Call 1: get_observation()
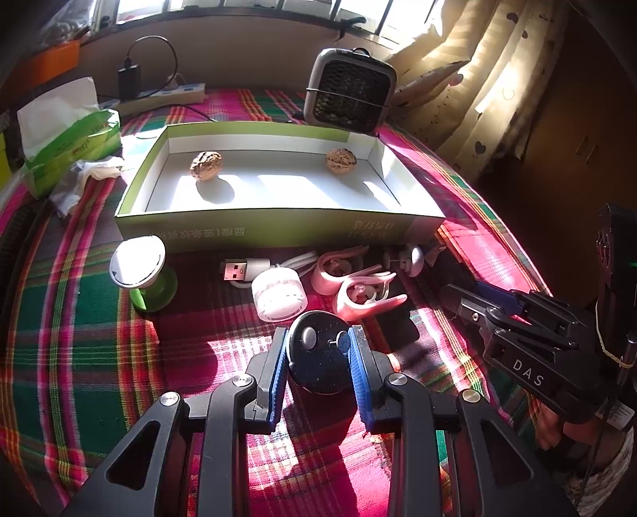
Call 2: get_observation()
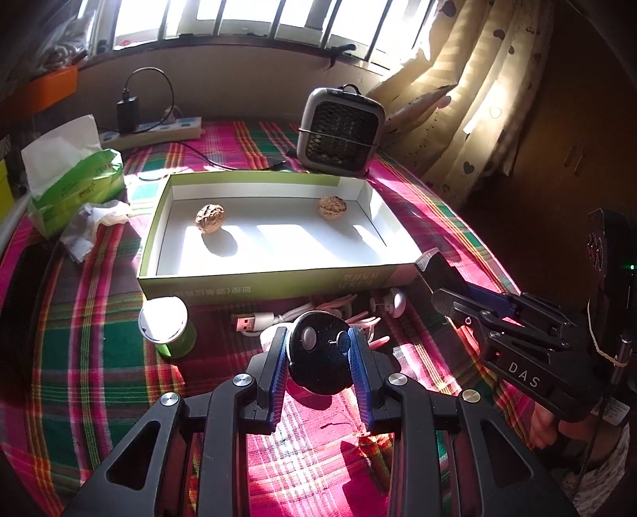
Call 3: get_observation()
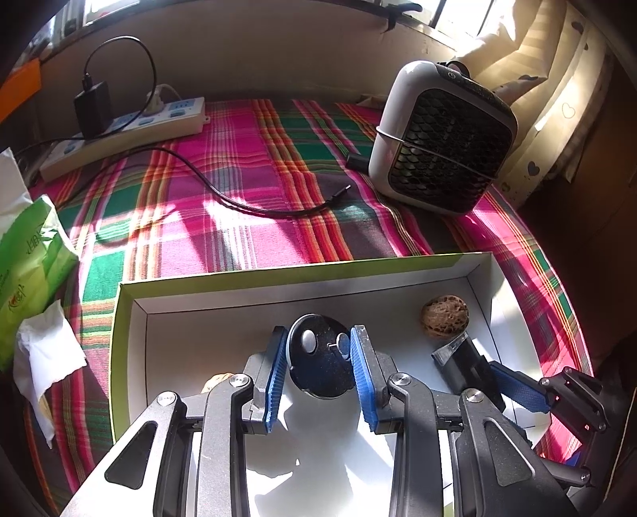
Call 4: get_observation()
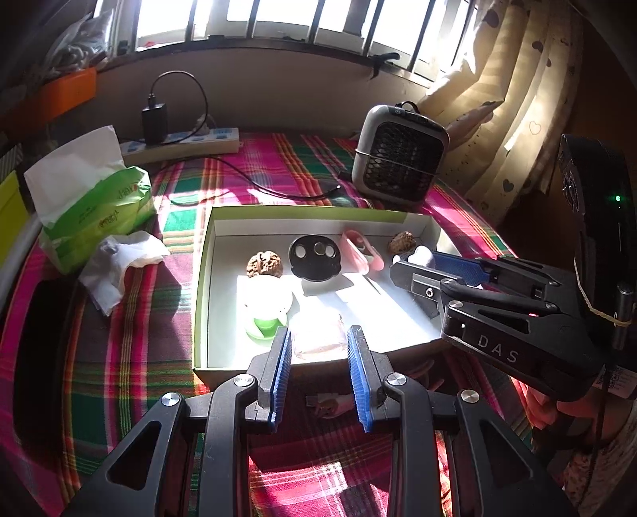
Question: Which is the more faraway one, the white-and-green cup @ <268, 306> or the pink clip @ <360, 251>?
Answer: the pink clip

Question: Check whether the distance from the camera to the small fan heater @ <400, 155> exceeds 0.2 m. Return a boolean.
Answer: true

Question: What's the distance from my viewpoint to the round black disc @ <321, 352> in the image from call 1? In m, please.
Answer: about 0.107 m

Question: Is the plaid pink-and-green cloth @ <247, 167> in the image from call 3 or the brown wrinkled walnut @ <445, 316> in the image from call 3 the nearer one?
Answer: the brown wrinkled walnut

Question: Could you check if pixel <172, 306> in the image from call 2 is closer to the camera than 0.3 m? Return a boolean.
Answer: true

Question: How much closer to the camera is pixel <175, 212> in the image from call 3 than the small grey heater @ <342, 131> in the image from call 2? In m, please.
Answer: 0.151 m

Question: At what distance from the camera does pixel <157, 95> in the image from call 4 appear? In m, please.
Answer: about 0.343 m

